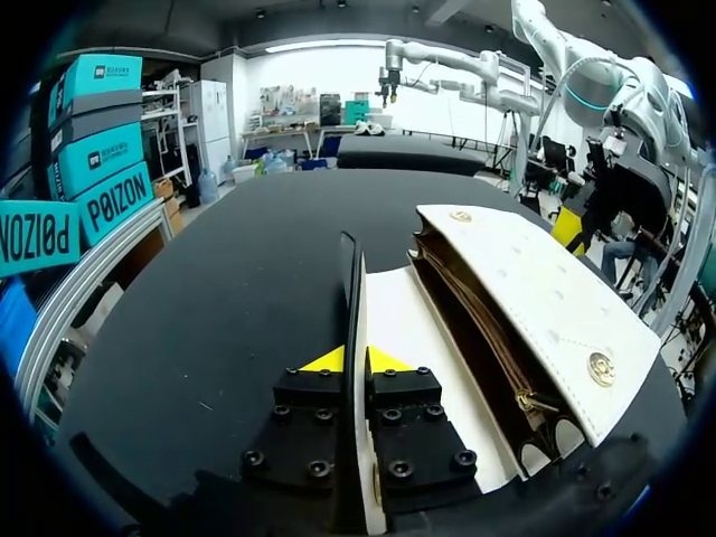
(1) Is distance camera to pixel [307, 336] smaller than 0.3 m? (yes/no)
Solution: Yes
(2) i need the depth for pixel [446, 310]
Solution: 17.2 cm
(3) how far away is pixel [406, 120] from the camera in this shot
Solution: 378.7 cm
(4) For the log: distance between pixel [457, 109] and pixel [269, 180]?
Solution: 468.5 cm
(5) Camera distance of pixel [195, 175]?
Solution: 279.4 cm
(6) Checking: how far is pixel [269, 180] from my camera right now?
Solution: 56.8 cm
